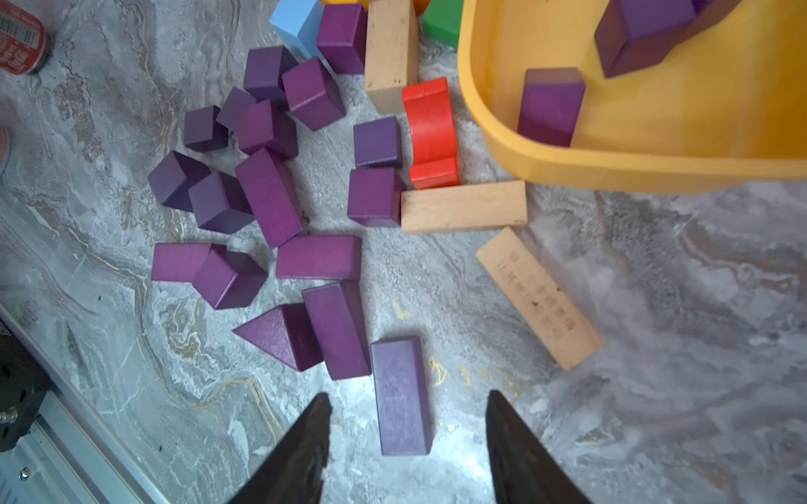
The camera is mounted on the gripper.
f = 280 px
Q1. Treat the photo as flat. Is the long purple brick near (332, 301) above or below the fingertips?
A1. above

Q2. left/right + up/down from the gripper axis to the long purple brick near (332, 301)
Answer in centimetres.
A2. 4.6 centimetres to the left and 2.1 centimetres down

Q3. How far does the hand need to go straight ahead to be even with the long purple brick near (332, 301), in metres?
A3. about 0.083 metres

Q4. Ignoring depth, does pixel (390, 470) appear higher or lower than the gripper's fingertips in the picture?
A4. lower

